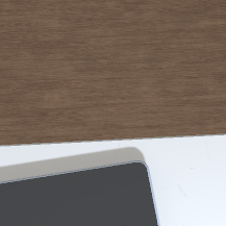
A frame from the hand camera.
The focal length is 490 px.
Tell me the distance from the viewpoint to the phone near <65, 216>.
38.7 centimeters
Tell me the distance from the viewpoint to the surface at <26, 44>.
148.2 centimeters
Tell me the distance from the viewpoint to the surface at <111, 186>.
39.7 centimeters
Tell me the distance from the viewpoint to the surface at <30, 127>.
138.6 centimeters
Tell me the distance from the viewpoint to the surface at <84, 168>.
41.1 centimeters
